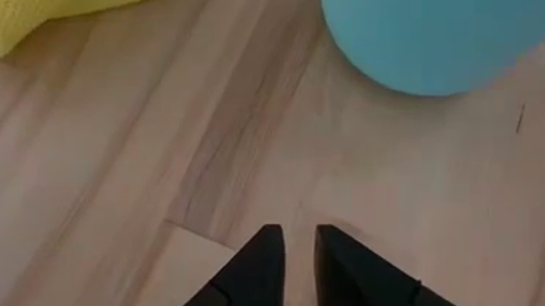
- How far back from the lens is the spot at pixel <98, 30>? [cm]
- roughly 18.4 cm
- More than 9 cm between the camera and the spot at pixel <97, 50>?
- yes
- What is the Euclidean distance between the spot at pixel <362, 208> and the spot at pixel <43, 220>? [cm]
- roughly 11.4 cm
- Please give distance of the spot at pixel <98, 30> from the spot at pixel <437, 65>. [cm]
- roughly 12.7 cm
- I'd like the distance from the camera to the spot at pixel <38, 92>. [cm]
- roughly 17.3 cm
